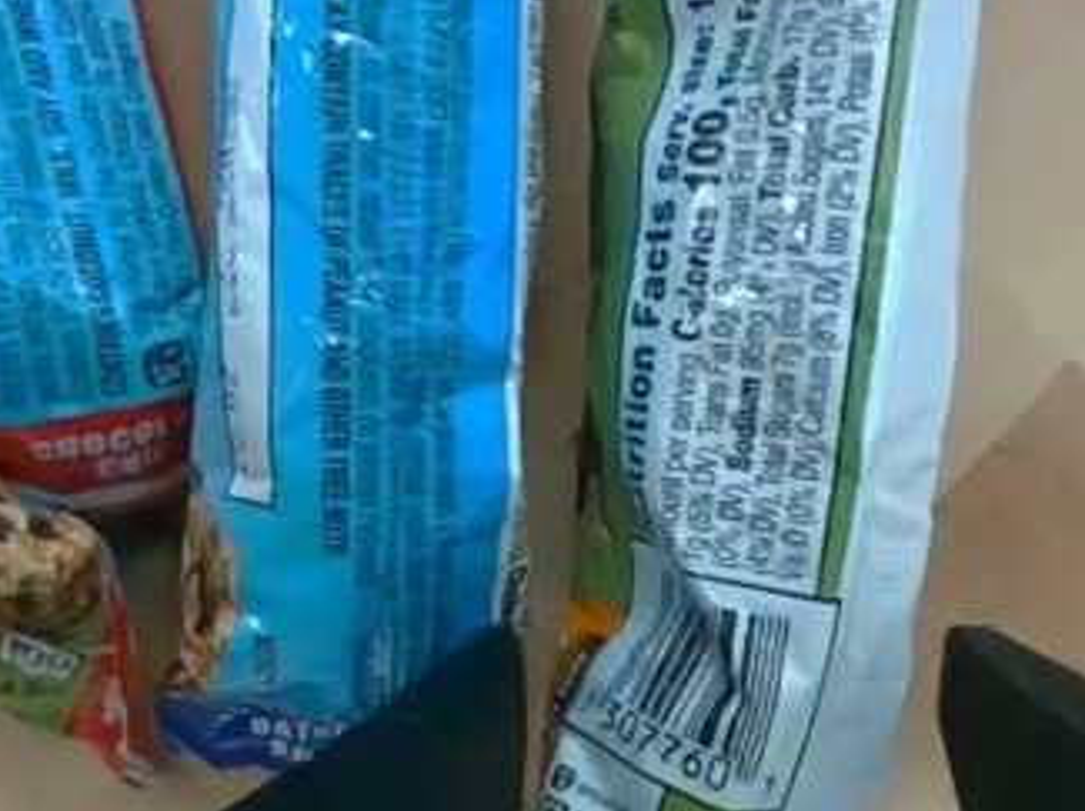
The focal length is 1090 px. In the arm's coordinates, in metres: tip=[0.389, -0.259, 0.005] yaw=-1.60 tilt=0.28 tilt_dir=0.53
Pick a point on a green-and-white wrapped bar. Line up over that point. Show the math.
Green-and-white wrapped bar: pixel (746, 508)
Going straight down, the gripper lands at: (759, 685)
Offset right in the picture ≈ -0.001 m
Offset up in the picture ≈ 0.019 m
Picture right, in the arm's axes = (cos(yaw), sin(yaw)) = (cos(-1.60), sin(-1.60)) = (-0.029, -1.000)
Picture up, in the arm's axes = (-sin(yaw), cos(yaw)) = (1.000, -0.029)
Move = offset right · picture right + offset up · picture up = -0.001 · (-0.029, -1.000) + 0.019 · (1.000, -0.029) = (0.019, 0.000) m
New position = tip + move = (0.389, -0.259) + (0.019, 0.000) = (0.408, -0.259) m
Length of the move = √(0.019² + 0.000²) = 0.019 m
Lined up to begin with (within 0.02 m)? 0.019 < 0.02, so yes
